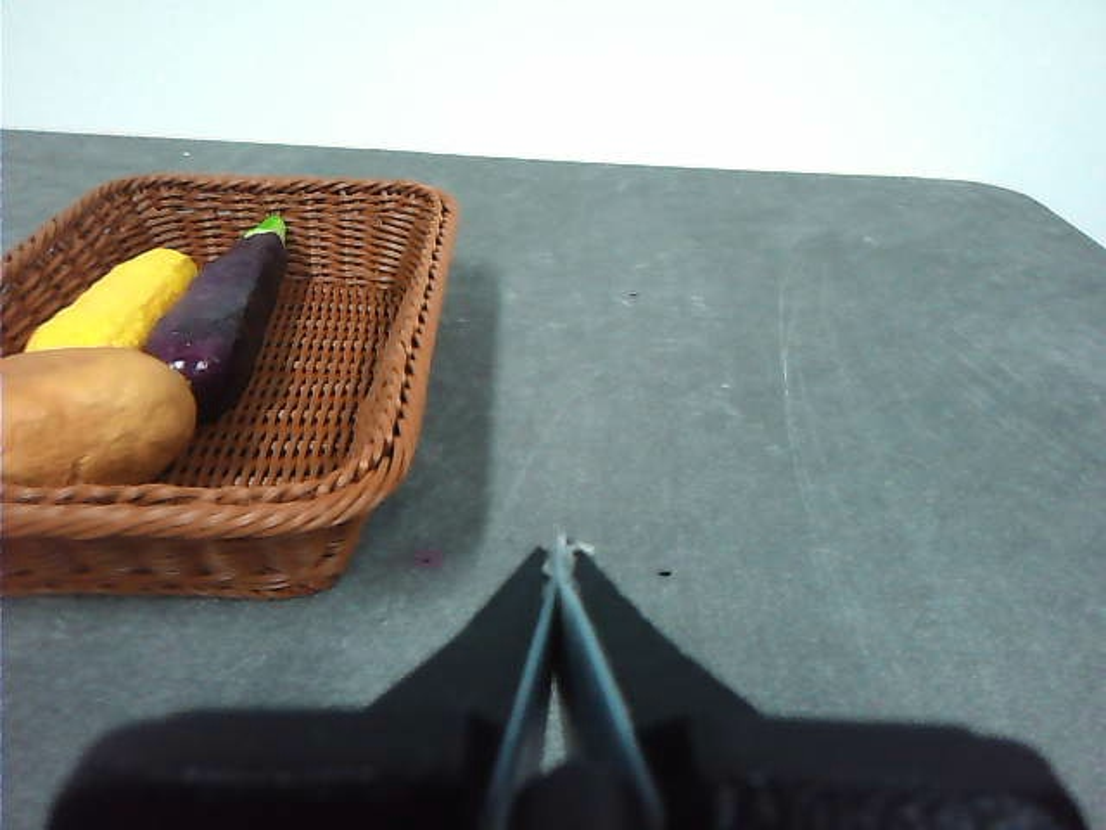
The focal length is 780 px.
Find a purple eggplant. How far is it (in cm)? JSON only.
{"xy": [209, 336], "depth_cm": 32.0}
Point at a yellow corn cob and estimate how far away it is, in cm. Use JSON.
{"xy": [116, 312], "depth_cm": 33.0}
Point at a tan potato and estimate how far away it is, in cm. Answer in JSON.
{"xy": [94, 415], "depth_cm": 25.3}
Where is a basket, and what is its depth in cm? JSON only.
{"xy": [260, 514], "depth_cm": 21.7}
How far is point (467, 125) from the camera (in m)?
0.692
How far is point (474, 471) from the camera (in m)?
0.334
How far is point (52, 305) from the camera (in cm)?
36.1
